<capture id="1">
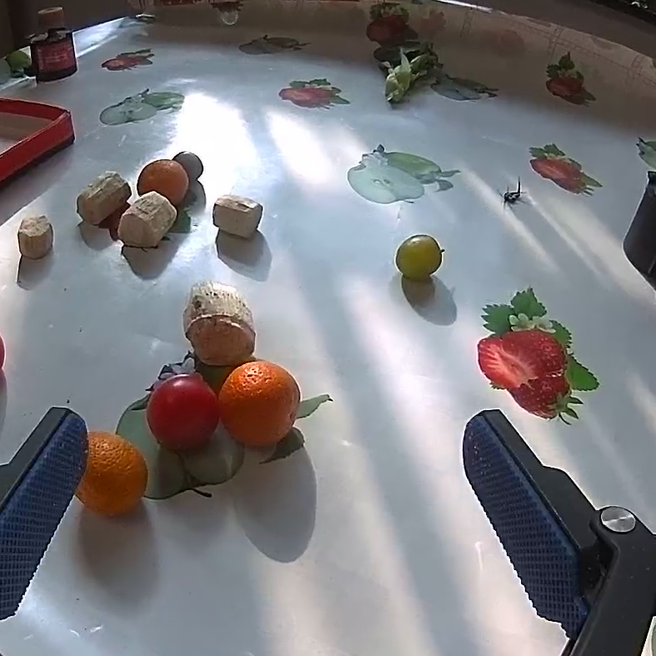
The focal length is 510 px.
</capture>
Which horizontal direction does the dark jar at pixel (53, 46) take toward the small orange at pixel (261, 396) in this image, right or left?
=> right
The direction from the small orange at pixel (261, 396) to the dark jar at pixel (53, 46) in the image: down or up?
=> up
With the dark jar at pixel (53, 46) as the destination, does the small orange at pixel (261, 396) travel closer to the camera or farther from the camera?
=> farther
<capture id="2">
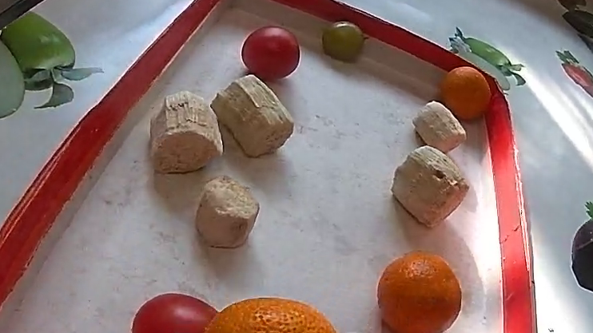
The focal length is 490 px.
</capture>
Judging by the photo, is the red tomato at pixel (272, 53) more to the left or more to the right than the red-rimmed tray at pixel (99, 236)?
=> right
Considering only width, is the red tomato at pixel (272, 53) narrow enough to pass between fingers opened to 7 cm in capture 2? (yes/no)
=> Yes.
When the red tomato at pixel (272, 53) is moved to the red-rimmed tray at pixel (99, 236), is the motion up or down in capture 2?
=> down
